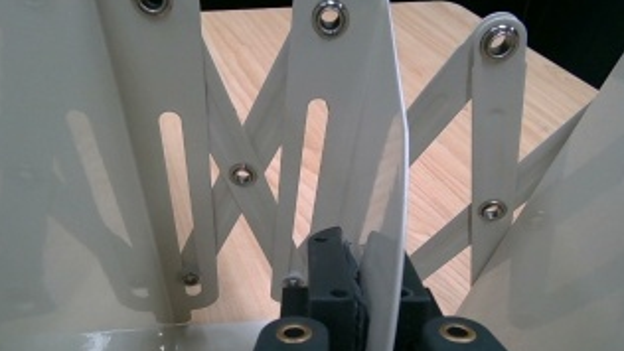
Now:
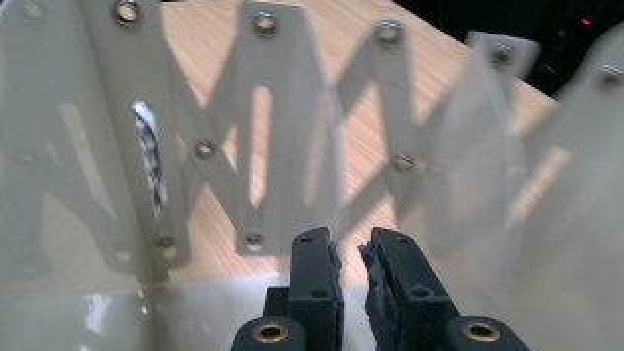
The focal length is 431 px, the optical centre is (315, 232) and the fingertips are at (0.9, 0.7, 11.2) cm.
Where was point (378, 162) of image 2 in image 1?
[459, 209]
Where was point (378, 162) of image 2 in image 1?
[459, 209]
